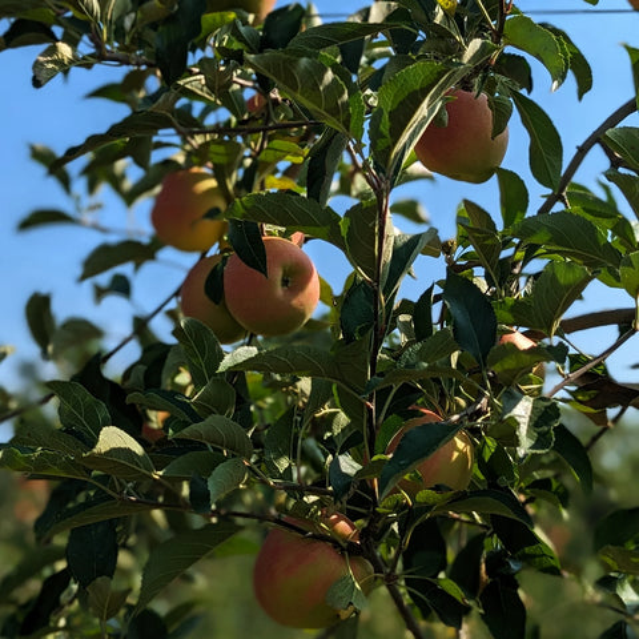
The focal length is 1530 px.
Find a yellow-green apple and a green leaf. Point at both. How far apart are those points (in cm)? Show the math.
Yellow-green apple: at (308, 573), depth ≈ 94.6 cm
Green leaf: at (127, 132), depth ≈ 103.4 cm
Offset across the image ≈ 30.9 cm
Depth offset = 103.4 - 94.6 = 8.8 cm
Straight-line distance = √(offset across the image² + depth offset²) = √(30.9² + 8.8²) = 32.1 cm
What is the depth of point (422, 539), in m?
1.017
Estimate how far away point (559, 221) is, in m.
0.882
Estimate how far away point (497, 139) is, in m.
0.994
